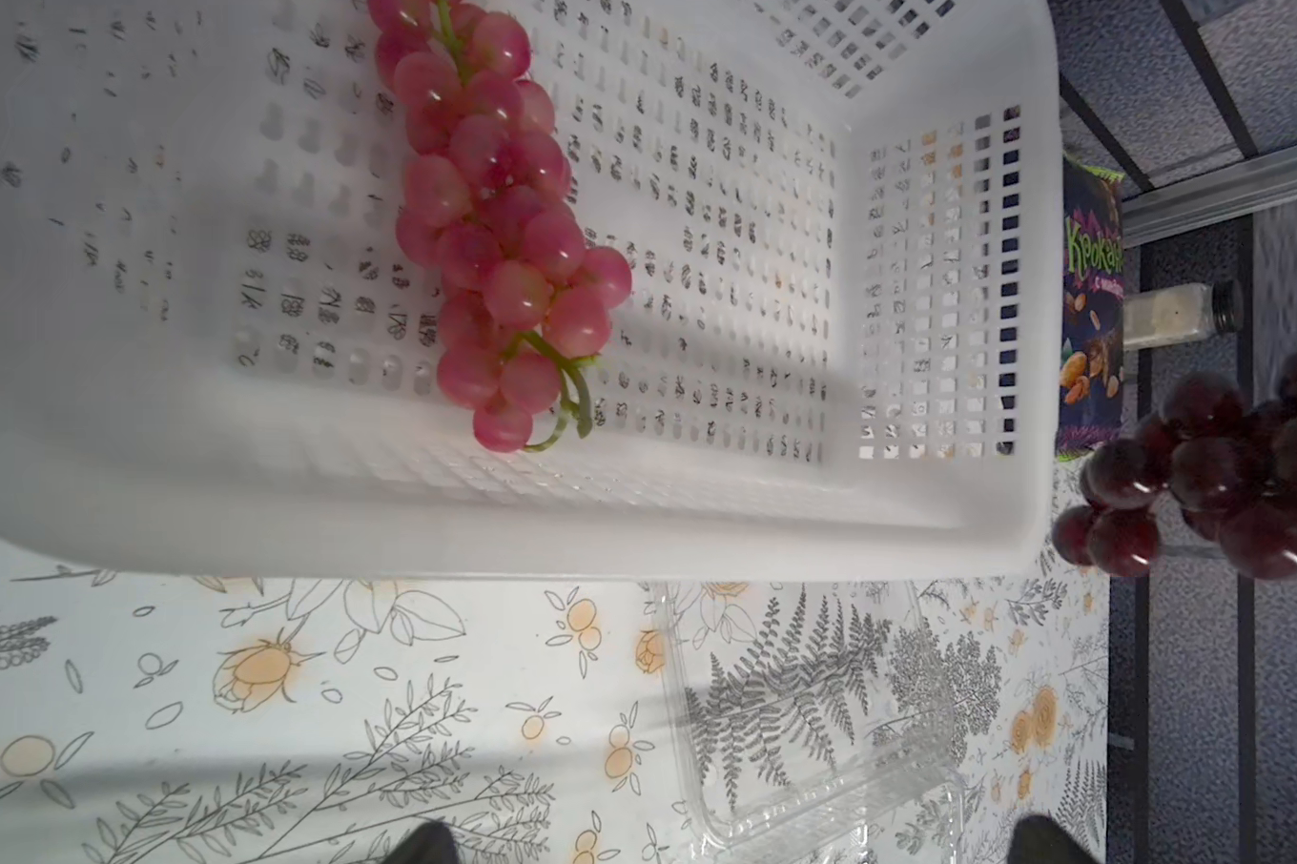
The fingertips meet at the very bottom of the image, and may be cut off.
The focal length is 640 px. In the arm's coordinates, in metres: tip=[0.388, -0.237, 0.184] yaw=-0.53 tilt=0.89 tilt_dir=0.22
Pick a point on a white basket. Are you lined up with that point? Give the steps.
White basket: pixel (121, 312)
Spot straight below the gripper: (399, 678)
Offset right in the picture ≈ -0.074 m
Offset up in the picture ≈ 0.100 m
Picture right, in the arm's axes = (cos(yaw), sin(yaw)) = (cos(-0.53), sin(-0.53)) = (0.863, -0.506)
Picture up, in the arm's axes = (-sin(yaw), cos(yaw)) = (0.506, 0.863)
Move = offset right × picture right + offset up × picture up = -0.074 × (0.863, -0.506) + 0.100 × (0.506, 0.863) = (-0.013, 0.124) m
New position = tip + move = (0.388, -0.237) + (-0.013, 0.124) = (0.375, -0.113) m
Distance to move = √((-0.013)² + 0.124²) = 0.125 m
Lined up (within 0.02 m)? 0.125 ≥ 0.02, so no
